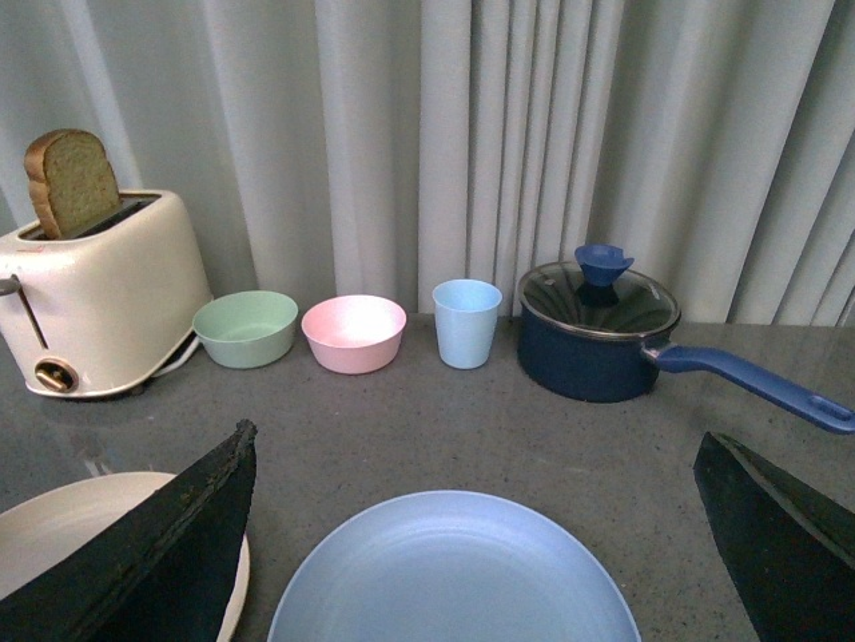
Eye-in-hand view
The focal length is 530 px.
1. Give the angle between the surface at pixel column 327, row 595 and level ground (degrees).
38
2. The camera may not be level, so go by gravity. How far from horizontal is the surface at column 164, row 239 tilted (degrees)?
87
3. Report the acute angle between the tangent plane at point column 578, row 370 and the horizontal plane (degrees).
85
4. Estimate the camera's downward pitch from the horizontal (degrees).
30
